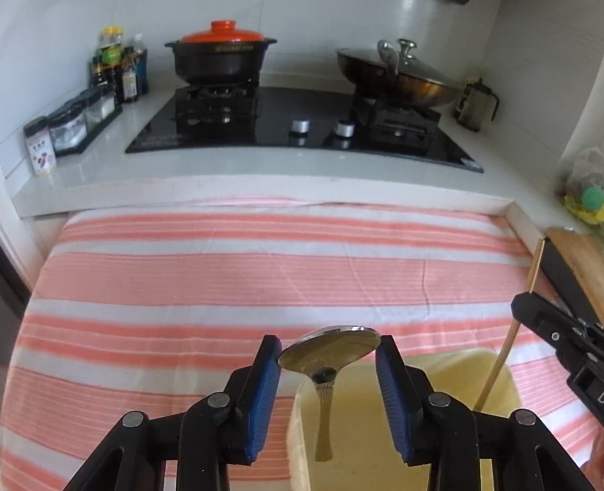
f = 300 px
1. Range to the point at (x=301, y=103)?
70.4cm
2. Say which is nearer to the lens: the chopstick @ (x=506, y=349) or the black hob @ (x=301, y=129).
the chopstick
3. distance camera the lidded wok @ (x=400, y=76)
50.1cm
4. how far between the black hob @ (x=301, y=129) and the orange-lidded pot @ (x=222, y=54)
23.4cm
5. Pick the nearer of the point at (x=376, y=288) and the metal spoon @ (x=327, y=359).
the metal spoon @ (x=327, y=359)
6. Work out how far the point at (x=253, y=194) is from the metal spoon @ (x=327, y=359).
36.9cm
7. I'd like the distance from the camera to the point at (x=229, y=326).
30.8cm
